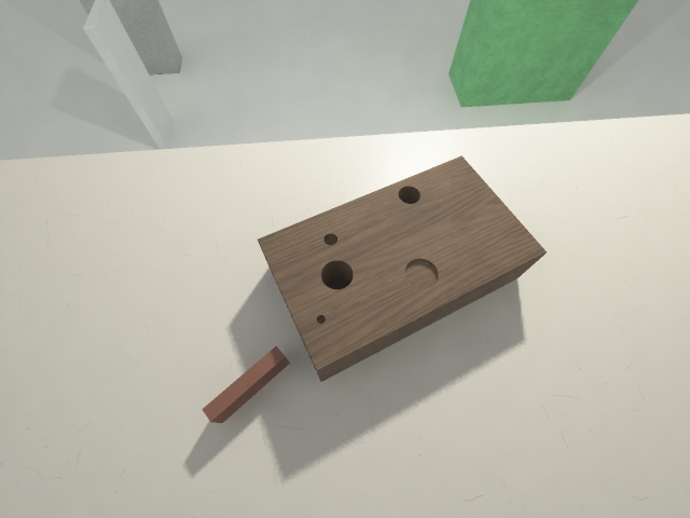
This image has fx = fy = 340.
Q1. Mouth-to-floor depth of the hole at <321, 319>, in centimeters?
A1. 0.4

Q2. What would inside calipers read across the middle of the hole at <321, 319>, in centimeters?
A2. 0.6

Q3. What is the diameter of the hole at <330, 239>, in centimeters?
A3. 1.0

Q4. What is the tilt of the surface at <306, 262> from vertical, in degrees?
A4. 90

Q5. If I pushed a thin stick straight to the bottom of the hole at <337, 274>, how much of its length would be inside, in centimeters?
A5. 4.2

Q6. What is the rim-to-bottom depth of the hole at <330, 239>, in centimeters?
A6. 0.6

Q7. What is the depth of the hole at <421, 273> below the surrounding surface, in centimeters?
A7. 0.3

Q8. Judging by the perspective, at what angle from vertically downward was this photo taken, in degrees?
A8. 27

